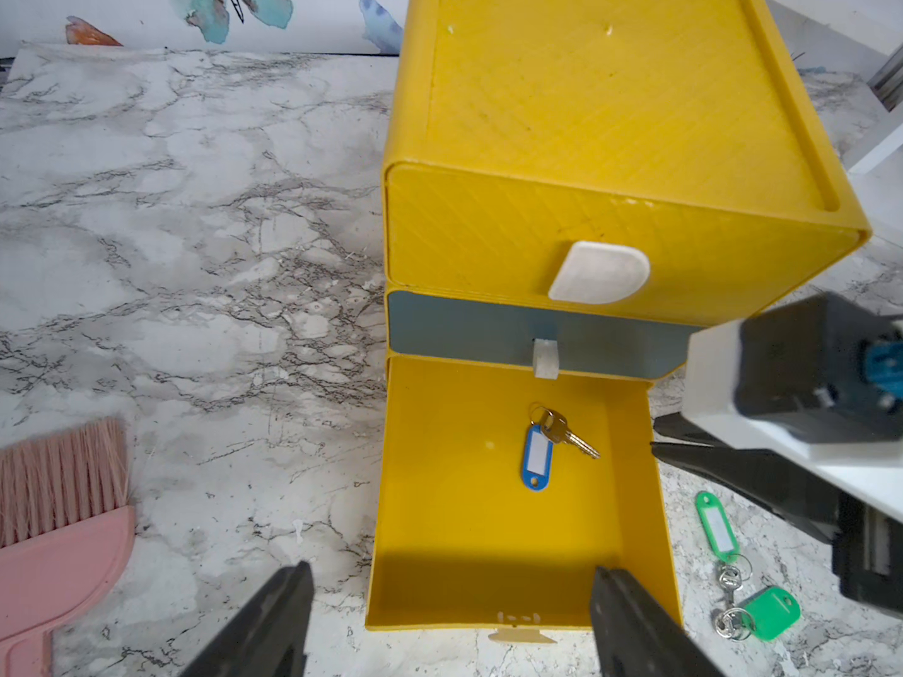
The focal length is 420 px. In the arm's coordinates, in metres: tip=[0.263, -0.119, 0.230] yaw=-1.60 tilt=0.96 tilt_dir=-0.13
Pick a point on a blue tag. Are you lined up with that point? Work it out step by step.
Blue tag: pixel (538, 451)
Spot straight below the gripper: (402, 582)
Gap right in the picture: about 0.100 m
Gap up in the picture: about 0.085 m
Picture right, in the arm's axes = (cos(yaw), sin(yaw)) = (cos(-1.60), sin(-1.60)) = (-0.029, -1.000)
Picture up, in the arm's axes = (-sin(yaw), cos(yaw)) = (1.000, -0.029)
Move = gap right * picture right + gap up * picture up = 0.100 * (-0.029, -1.000) + 0.085 * (1.000, -0.029) = (0.082, -0.102) m
Target = tip + move = (0.263, -0.119) + (0.082, -0.102) = (0.345, -0.221) m
Length of the move = sqrt(0.082^2 + (-0.102)^2) = 0.131 m
Lined up (within 0.02 m)? 0.131 >= 0.02, so no
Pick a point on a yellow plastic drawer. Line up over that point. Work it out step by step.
Yellow plastic drawer: pixel (605, 109)
Spot straight below the gripper: (402, 582)
Gap right in the picture: about 0.061 m
Gap up in the picture: about 0.156 m
Picture right, in the arm's axes = (cos(yaw), sin(yaw)) = (cos(-1.60), sin(-1.60)) = (-0.029, -1.000)
Picture up, in the arm's axes = (-sin(yaw), cos(yaw)) = (1.000, -0.029)
Move = gap right * picture right + gap up * picture up = 0.061 * (-0.029, -1.000) + 0.156 * (1.000, -0.029) = (0.154, -0.066) m
Target = tip + move = (0.263, -0.119) + (0.154, -0.066) = (0.417, -0.185) m
Length of the move = sqrt(0.154^2 + (-0.066)^2) = 0.168 m
Lined up to begin with (within 0.02 m)? 0.168 >= 0.02, so no
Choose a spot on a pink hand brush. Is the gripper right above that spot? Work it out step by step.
Pink hand brush: pixel (21, 519)
Spot straight below the gripper: (402, 582)
Gap right in the picture: about -0.245 m
Gap up in the picture: about 0.034 m
Picture right, in the arm's axes = (cos(yaw), sin(yaw)) = (cos(-1.60), sin(-1.60)) = (-0.029, -1.000)
Picture up, in the arm's axes = (-sin(yaw), cos(yaw)) = (1.000, -0.029)
Move = gap right * picture right + gap up * picture up = -0.245 * (-0.029, -1.000) + 0.034 * (1.000, -0.029) = (0.041, 0.244) m
Target = tip + move = (0.263, -0.119) + (0.041, 0.244) = (0.304, 0.125) m
Length of the move = sqrt(0.041^2 + 0.244^2) = 0.247 m
Lined up (within 0.02 m)? 0.247 >= 0.02, so no
